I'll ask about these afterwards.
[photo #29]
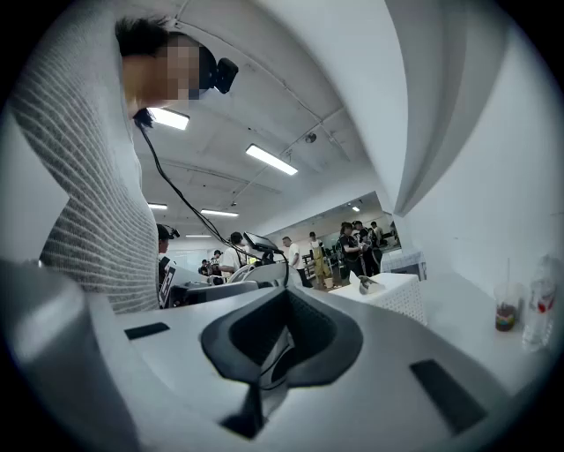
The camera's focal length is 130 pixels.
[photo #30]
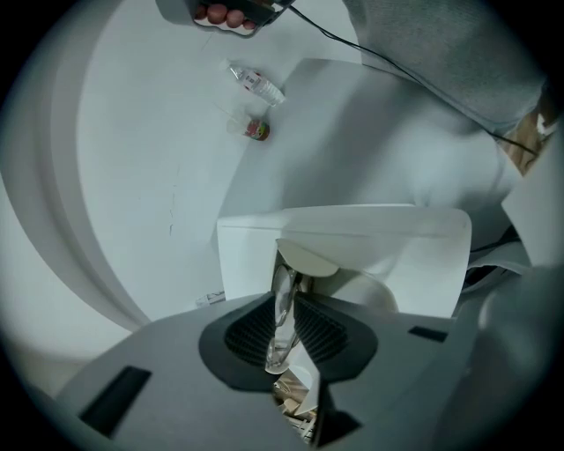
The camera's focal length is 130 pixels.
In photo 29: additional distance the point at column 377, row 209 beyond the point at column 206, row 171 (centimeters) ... 281
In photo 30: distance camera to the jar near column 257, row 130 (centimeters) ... 37
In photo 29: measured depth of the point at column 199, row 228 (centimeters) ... 547
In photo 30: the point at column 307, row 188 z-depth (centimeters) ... 34
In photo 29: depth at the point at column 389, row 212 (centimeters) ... 244
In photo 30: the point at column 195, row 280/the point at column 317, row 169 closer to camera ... point at column 317, row 169
